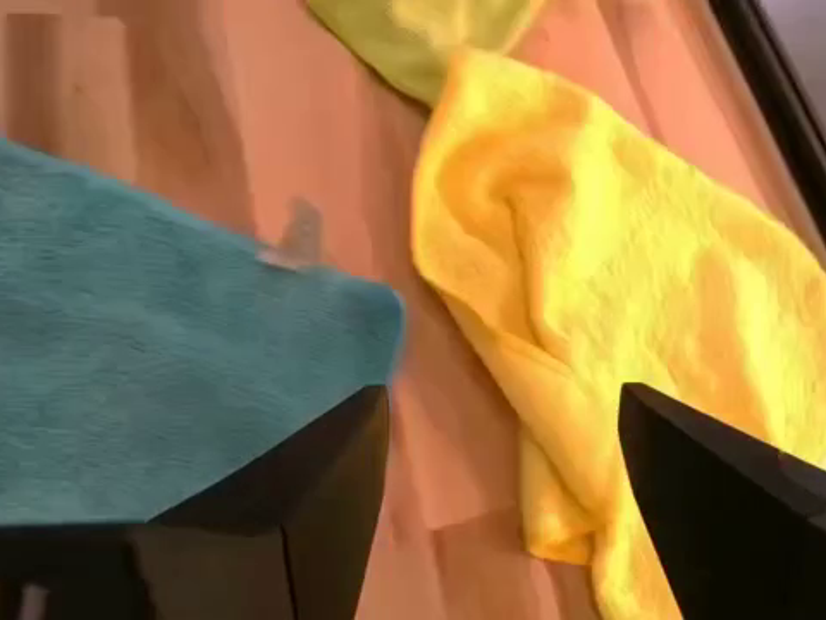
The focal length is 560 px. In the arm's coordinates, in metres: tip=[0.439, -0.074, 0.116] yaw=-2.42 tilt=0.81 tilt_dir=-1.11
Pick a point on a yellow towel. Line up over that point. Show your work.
Yellow towel: at (616, 276)
Spot straight below the gripper: (399, 480)
Error right in the image ~ 0.099 m
Error up in the image ~ 0.096 m
Image right, in the arm's axes = (cos(yaw), sin(yaw)) = (cos(-2.42), sin(-2.42)) = (-0.751, -0.661)
Image up, in the arm's axes = (-sin(yaw), cos(yaw)) = (0.661, -0.751)
Move = error right * image right + error up * image up = 0.099 * (-0.751, -0.661) + 0.096 * (0.661, -0.751) = (-0.011, -0.138) m
Goal = tip + move = (0.439, -0.074) + (-0.011, -0.138) = (0.428, -0.212) m
Length of the move = sqrt((-0.011)**2 + (-0.138)**2) = 0.138 m
Lined up before moving (within 0.02 m)? 0.138 >= 0.02, so no
